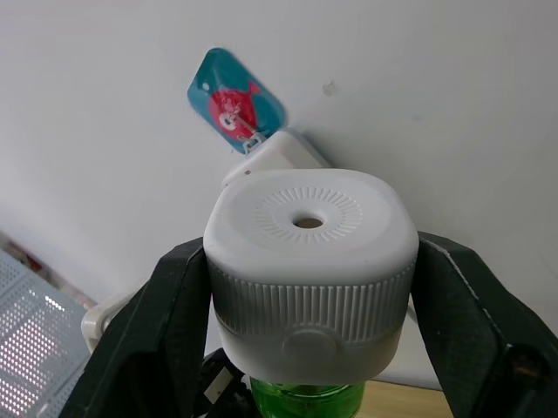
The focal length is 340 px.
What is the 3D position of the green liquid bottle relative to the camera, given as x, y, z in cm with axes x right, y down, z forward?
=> (-0.1, 5.7, 10.1)
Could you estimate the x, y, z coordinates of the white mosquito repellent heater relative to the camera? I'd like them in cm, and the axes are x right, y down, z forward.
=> (0.7, 0.9, 7.9)
